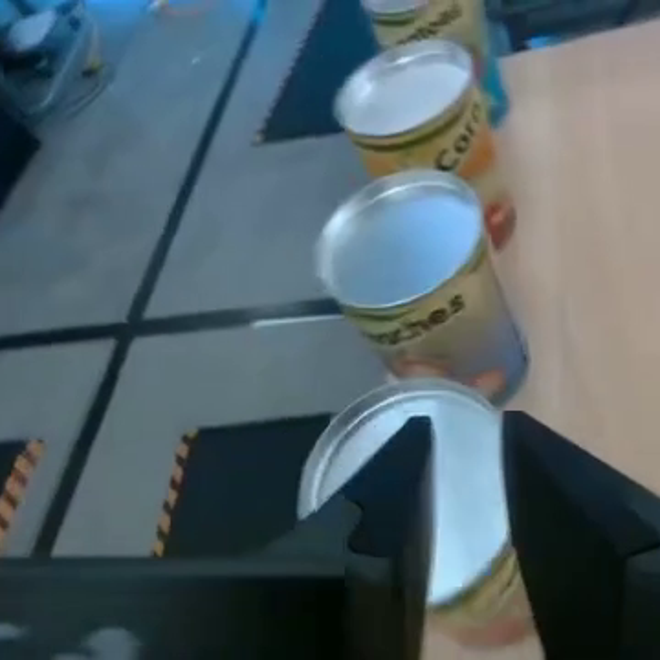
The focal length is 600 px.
Prompt: If I want the jaws centered on the corn can near <479, 523> vertically in the wrist view, how far up or down do I go? Roughly is fine.
Response: down 38 mm

Prompt: How far must the arm move sideways so the gripper is aligned with the corn can near <479, 523>? Roughly is fine.
Response: right 7 mm

Prompt: Along the gripper's pointing direction, how far is the fingertip plane from the corn can near <479, 523>? Roughly is fine.
Response: 25 mm

